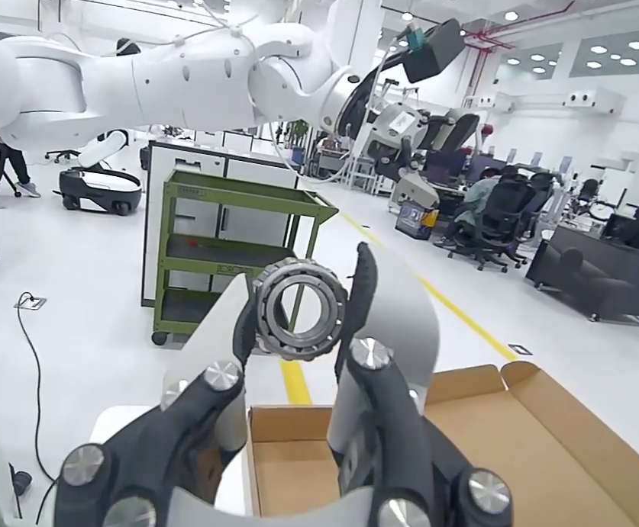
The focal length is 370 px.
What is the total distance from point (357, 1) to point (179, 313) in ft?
14.455

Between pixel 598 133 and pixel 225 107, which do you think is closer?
pixel 225 107

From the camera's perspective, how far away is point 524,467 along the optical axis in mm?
479

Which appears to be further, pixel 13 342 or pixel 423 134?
pixel 13 342

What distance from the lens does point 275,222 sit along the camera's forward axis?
5.997 ft

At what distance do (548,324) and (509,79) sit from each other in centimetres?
531.6

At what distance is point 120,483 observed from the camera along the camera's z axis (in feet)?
0.193

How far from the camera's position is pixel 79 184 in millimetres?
2797

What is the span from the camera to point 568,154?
562.5 centimetres

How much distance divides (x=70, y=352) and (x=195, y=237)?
28.86 inches

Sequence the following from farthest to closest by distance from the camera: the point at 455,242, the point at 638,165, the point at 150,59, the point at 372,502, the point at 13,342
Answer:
the point at 455,242 → the point at 638,165 → the point at 13,342 → the point at 150,59 → the point at 372,502

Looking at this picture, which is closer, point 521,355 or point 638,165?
point 521,355

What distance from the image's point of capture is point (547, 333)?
258.9 cm

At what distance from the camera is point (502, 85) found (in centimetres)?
624.9

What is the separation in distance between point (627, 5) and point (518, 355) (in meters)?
5.870

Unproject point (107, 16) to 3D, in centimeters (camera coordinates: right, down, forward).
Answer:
(-345.1, -404.5, 552.9)

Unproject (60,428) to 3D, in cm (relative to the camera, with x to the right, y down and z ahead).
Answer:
(-83.6, 53.4, 106.3)

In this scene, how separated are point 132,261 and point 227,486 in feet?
6.971

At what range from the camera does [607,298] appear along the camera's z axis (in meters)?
2.789

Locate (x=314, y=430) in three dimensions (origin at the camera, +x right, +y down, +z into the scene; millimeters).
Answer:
(-11, 258, 557)

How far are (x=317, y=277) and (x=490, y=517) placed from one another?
79mm

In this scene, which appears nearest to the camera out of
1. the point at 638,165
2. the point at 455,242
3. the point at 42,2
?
the point at 638,165

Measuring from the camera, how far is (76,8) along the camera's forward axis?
541.7 centimetres
